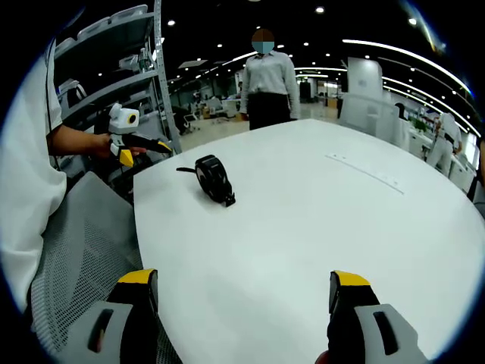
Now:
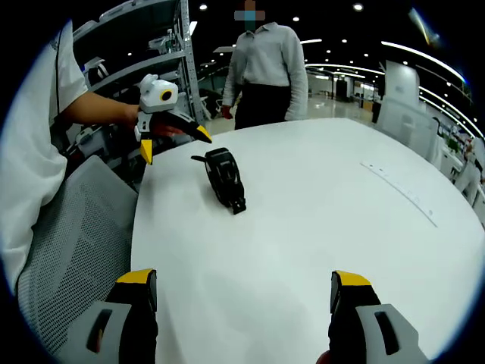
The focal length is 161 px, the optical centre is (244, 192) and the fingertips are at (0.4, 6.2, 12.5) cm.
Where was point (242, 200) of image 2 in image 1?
[232, 195]
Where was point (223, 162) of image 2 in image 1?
[213, 165]
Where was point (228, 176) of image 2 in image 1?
[219, 176]
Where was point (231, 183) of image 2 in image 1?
[220, 183]
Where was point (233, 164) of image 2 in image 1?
[221, 166]
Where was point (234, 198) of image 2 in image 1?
[225, 194]
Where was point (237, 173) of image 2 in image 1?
[225, 174]
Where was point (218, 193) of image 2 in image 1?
[211, 192]
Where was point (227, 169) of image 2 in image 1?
[217, 170]
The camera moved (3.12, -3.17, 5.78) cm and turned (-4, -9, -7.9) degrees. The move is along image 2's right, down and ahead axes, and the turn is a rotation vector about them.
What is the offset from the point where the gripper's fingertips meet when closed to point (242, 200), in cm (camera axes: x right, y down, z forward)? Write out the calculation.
Match in image 1: (232, 195)
Lens distortion: small
Corrected for the turn = (232, 195) rotated by (4, 9, 7.9) degrees = (258, 184)
Shift in x = 258 − 242 = 16 px
Pixels from centre = 258 − 244 = 14 px
Depth = (focal length × move right − pixels from centre × move ahead) ÷ shift = (161 × 3.12 − 14 × 5.78) ÷ 16 = (502.32 − 80.92) ÷ 16 = 421.4 ÷ 16 = 26.3 cm
Right of the camera = (x − centre x) × depth ÷ focal length = (242 − 244) × 26.3 ÷ 161 = -0.3 cm
Down from the camera = (y − centre y) × depth ÷ focal length = (200 − 192) × 26.3 ÷ 161 = 1.3 cm
From the fingertips = (right, down, depth) − fingertips = (-0.3, 1.3, 26.3) − (0.4, 6.2, 12.5) = (-0.7, -4.9, 13.8) cm
Between the fingers? no
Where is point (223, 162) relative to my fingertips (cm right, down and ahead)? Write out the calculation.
Match in image 1: (213, 165)
Lens distortion: small
Corrected for the turn = (213, 165) rotated by (4, 9, 7.9) degrees = (243, 152)
Shift in x = 243 − 223 = 20 px
Pixels from centre = 243 − 244 = -1 px
Depth = (focal length × move right − pixels from centre × move ahead) ÷ shift = (161 × 3.12 − (-1) × 5.78) ÷ 20 = (502.32 − (-5.78)) ÷ 20 = 508.1 ÷ 20 = 25.4 cm
Right of the camera = (x − centre x) × depth ÷ focal length = (223 − 244) × 25.4 ÷ 161 = -3.3 cm
Down from the camera = (y − centre y) × depth ÷ focal length = (162 − 192) × 25.4 ÷ 161 = -4.7 cm
From the fingertips = (right, down, depth) − fingertips = (-3.3, -4.7, 25.4) − (0.4, 6.2, 12.5) = (-3.7, -10.9, 12.9) cm
Between the fingers? no
